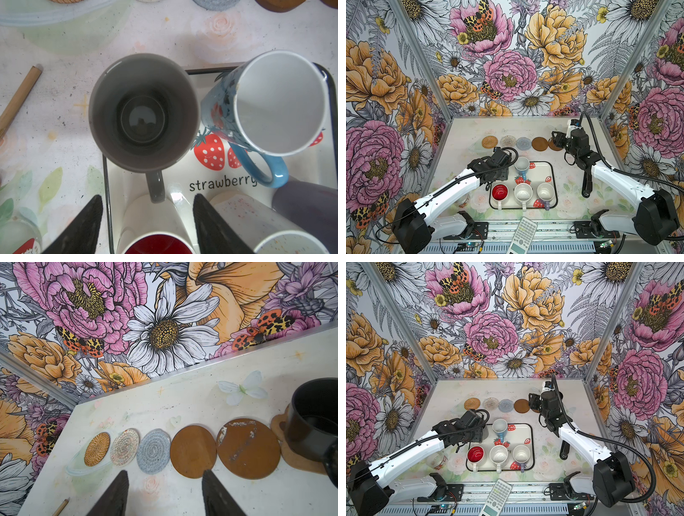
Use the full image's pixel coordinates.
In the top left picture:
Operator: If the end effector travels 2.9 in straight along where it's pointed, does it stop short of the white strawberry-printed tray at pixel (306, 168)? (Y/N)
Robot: Y
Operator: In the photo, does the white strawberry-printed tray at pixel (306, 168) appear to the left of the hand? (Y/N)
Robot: N
